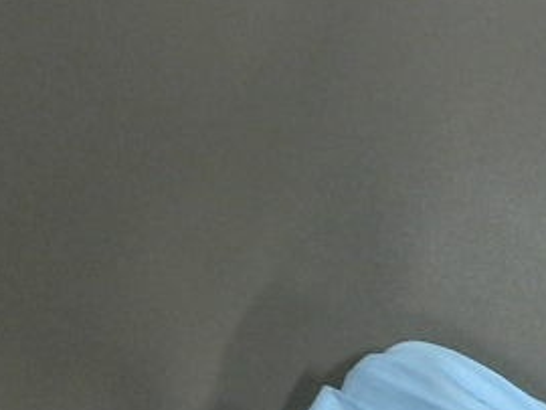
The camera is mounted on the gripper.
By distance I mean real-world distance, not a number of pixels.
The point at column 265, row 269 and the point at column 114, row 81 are 5.4 cm apart.
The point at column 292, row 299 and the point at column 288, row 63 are 5.6 cm apart.
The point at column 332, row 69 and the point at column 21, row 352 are 9.6 cm apart.
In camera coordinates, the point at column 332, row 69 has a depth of 22.9 cm.
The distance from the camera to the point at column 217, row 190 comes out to 21.7 cm.
